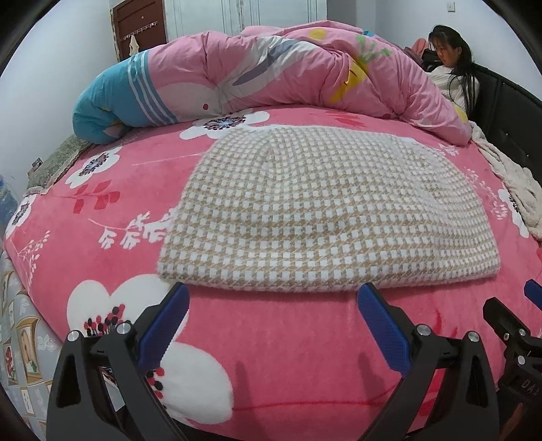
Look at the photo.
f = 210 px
Query: Which object lies further away from the lens, the pink floral blanket at column 102, row 237 or pixel column 166, row 261? Answer in a sentence.
Result: Of the pink floral blanket at column 102, row 237 and pixel column 166, row 261, the more distant from the viewpoint is the pink floral blanket at column 102, row 237.
